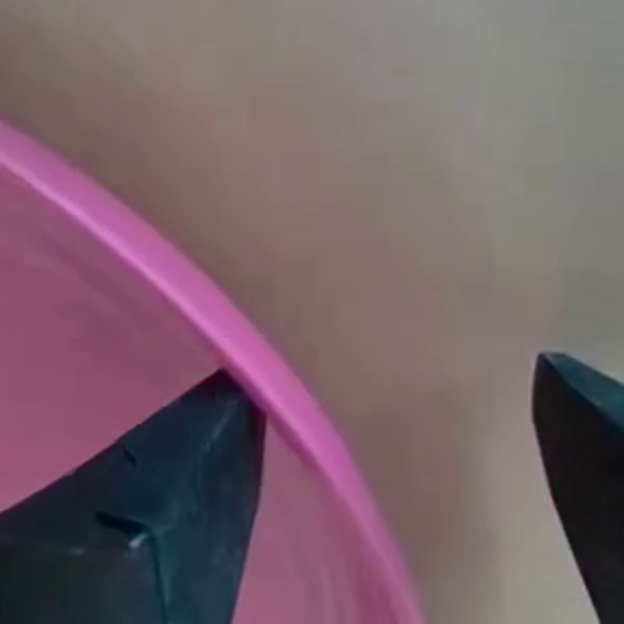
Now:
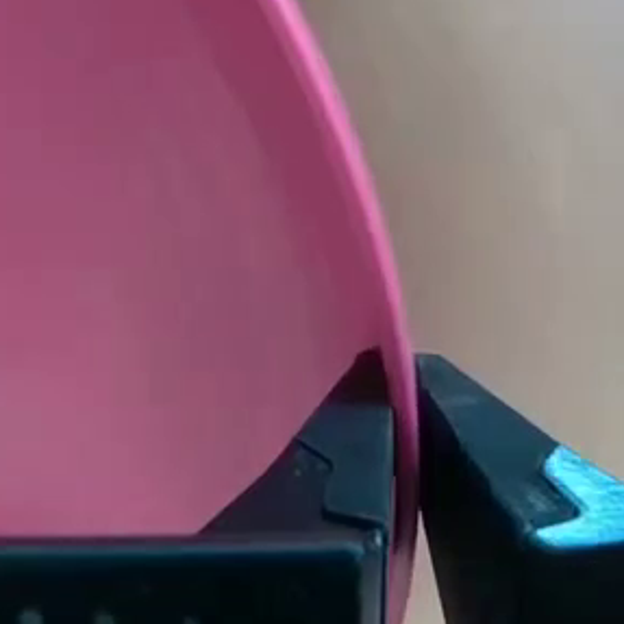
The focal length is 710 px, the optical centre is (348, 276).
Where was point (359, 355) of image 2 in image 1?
on the gripper
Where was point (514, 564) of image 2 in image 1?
on the gripper
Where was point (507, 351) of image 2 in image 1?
out of view
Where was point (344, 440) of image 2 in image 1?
on the gripper
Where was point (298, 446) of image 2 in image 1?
on the gripper
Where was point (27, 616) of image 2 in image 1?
on the gripper
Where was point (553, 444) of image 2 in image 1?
on the gripper
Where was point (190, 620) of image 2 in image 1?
on the gripper
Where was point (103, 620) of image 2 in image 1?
on the gripper
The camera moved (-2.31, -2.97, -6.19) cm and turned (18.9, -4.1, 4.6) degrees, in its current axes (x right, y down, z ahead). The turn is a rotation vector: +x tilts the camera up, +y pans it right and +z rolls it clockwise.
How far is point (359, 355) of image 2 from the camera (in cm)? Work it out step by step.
In image 1: it moves with the camera, so can't triangulate
Estimated depth ≈ 10.3 cm
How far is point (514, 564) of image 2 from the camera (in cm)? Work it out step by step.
In image 1: it moves with the camera, so can't triangulate
Estimated depth ≈ 6.3 cm
